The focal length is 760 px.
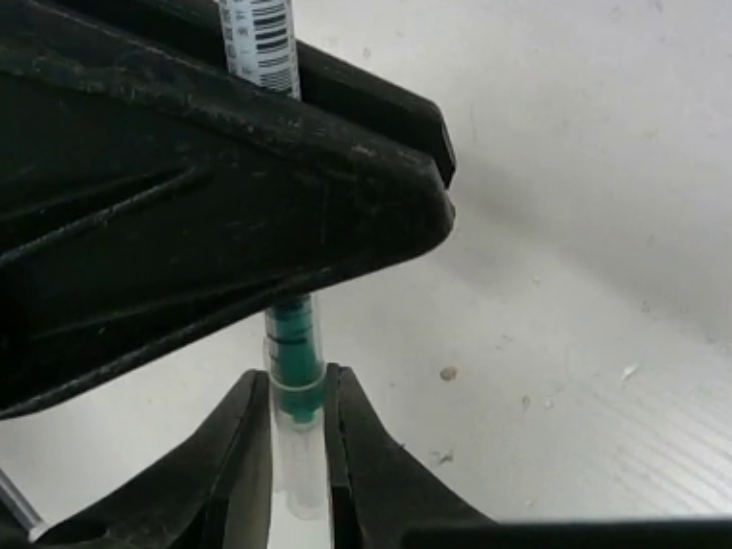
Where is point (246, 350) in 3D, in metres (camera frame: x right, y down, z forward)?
(-0.043, 0.028, 0.273)

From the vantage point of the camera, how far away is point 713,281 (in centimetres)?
18.3

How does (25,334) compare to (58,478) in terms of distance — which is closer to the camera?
(25,334)

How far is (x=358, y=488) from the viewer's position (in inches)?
3.37

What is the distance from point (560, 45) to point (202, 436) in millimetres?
141

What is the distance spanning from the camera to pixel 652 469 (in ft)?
0.646

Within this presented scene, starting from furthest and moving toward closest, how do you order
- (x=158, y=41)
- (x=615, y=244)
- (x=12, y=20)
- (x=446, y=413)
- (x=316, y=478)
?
(x=446, y=413) → (x=615, y=244) → (x=316, y=478) → (x=158, y=41) → (x=12, y=20)

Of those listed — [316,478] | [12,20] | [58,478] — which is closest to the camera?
[12,20]

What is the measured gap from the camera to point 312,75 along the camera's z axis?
115 millimetres

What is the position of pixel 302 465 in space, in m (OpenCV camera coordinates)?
(-0.014, 0.041, 0.160)

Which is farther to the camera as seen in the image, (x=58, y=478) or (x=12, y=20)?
(x=58, y=478)

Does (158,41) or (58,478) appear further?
(58,478)

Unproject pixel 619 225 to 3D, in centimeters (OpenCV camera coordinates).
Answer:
(6.3, -1.2, 19.3)

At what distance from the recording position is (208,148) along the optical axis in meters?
0.100

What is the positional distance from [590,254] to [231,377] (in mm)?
142

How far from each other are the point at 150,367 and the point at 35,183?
213mm

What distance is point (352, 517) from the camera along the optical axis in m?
0.077

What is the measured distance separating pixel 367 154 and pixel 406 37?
128 millimetres

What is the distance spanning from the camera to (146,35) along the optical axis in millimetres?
111

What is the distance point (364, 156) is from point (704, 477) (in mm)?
138

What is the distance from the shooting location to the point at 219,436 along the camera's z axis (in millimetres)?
104

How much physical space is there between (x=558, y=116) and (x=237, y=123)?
0.398 feet

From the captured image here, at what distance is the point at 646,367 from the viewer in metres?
0.194
